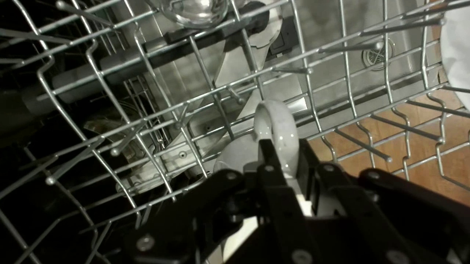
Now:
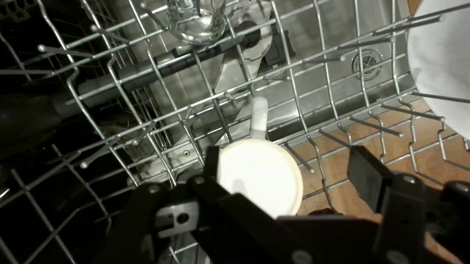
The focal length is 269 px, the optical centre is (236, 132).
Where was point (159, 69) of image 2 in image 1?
[149, 58]
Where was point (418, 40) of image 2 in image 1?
[455, 25]
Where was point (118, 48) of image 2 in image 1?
[100, 33]
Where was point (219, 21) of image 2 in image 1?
[221, 1]
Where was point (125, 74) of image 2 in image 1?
[108, 64]
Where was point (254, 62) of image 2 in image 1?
[261, 51]
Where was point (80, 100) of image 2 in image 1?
[54, 95]
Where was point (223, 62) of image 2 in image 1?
[225, 50]
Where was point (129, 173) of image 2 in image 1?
[116, 179]
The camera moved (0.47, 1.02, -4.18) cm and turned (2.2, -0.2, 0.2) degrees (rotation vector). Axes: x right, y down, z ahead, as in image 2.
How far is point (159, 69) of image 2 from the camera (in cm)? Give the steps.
In image 1: (149, 58)
Lens distortion: small
Corrected for the turn = (149, 58) rotated by (-2.2, 0.2, -0.2) degrees = (151, 69)
Parallax in x = 151 - 159 = -8 px, too small to triangulate
Estimated depth: about 27.1 cm
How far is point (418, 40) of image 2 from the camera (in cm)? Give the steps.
In image 1: (455, 25)
Lens distortion: small
Corrected for the turn = (455, 25) rotated by (-2.2, 0.2, -0.2) degrees = (453, 36)
Parallax in x = 453 - 418 = 35 px
Pixels from centre = 453 - 236 = 217 px
Depth = (focal length * move right - pixels from centre * move ahead) / parallax = (269 * 0.47 - 217 * (-4.18)) / 35 = (126.43 - (-907.06)) / 35 = 1033.49 / 35 = 29.5 cm
